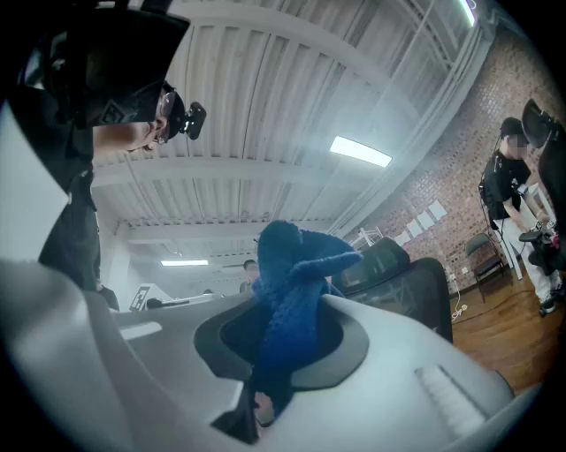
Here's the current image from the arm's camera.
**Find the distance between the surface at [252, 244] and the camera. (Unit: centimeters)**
Roughly 418.8 centimeters.

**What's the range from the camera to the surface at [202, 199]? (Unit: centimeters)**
Looks like 222.9 centimeters.

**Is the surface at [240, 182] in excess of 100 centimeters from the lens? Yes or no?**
yes

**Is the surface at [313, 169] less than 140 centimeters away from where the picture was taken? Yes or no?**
no

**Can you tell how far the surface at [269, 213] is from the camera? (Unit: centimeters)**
305.2 centimeters from the camera.

